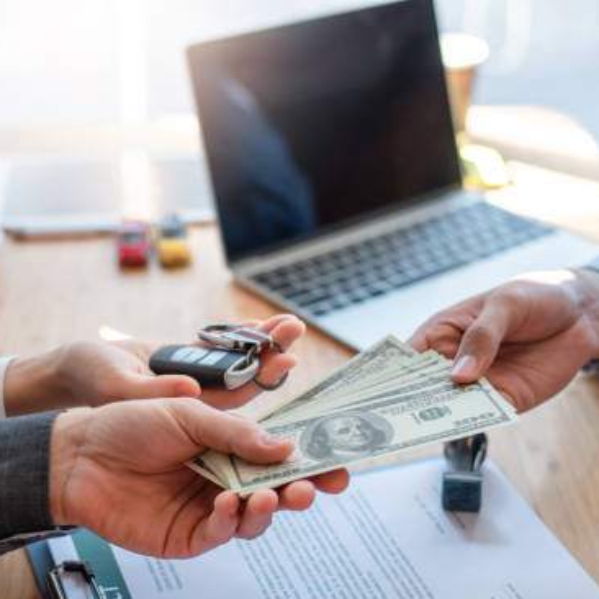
Q1. Could you tell me the width of the banknote at column 367, row 416? Tell me briefly.
A1. 5 cm or so.

Q2. How wide does the car key at column 218, row 357 measure? Tell me briefly.
A2. Just about 3 cm.

Q3. For the log: distance between the banknote at column 367, row 416 and the car key at column 218, row 357? Tell me briefly.
A3. Close to 9 cm.

Q4. what length is the car key at column 218, row 357
Tell me briefly.
A4. About 7 cm, I think.

